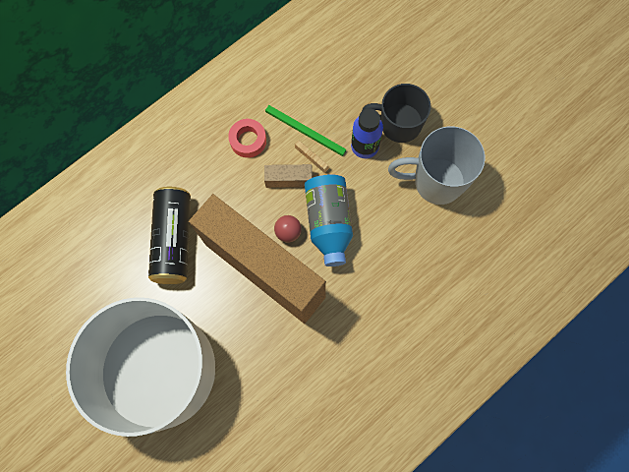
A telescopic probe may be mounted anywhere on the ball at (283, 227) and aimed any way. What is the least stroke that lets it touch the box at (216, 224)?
0.023 m
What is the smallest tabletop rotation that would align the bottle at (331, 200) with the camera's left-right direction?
83 degrees
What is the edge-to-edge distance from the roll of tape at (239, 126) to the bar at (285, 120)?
0.026 m
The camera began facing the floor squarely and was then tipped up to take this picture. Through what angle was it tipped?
15 degrees
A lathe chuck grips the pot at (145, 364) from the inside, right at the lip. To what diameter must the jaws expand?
0.159 m
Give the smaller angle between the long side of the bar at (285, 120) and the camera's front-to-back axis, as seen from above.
55 degrees
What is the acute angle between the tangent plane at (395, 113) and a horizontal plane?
0 degrees
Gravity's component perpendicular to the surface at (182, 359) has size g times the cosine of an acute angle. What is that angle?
0 degrees
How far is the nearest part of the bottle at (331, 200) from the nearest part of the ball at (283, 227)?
0.012 m
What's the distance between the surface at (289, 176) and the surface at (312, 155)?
0.052 m
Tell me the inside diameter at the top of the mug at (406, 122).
0.067 m
